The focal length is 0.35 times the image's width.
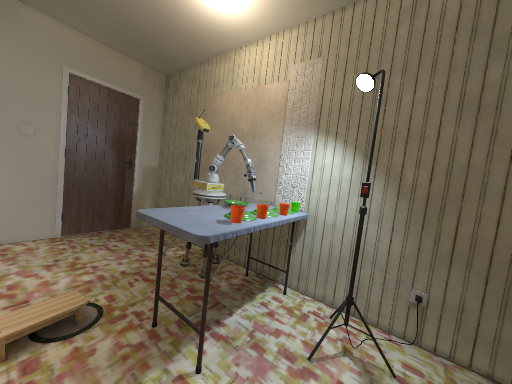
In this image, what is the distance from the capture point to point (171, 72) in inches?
120.32

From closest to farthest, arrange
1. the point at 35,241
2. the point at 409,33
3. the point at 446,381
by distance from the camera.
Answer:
the point at 446,381, the point at 409,33, the point at 35,241

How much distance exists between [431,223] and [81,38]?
13.159ft

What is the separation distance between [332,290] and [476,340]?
828 millimetres

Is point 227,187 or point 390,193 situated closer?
point 390,193

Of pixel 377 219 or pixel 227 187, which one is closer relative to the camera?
pixel 377 219

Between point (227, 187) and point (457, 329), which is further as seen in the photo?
point (227, 187)

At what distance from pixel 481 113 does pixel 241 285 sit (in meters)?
2.095

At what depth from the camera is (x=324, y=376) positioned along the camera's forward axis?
1.029 metres

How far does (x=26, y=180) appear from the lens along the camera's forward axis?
215.4 cm

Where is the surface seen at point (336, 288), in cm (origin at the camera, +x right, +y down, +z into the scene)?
(67.1, 80.5, 162.8)

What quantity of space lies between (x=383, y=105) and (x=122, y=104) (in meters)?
3.207

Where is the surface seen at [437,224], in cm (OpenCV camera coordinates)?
(118.4, 21.2, 127.3)

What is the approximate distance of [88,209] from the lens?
2627 mm

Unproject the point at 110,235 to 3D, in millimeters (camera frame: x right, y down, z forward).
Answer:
(-1996, 597, 2678)

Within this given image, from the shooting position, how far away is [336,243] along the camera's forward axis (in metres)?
1.633

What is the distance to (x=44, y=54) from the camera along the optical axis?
214.1cm

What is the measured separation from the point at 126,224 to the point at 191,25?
2.792 meters

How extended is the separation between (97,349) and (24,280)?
43.21 inches

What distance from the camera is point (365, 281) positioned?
1.506 meters

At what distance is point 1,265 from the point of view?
1.691m

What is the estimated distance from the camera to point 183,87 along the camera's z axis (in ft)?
9.578

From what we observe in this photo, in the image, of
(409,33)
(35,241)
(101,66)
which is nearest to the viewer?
(409,33)
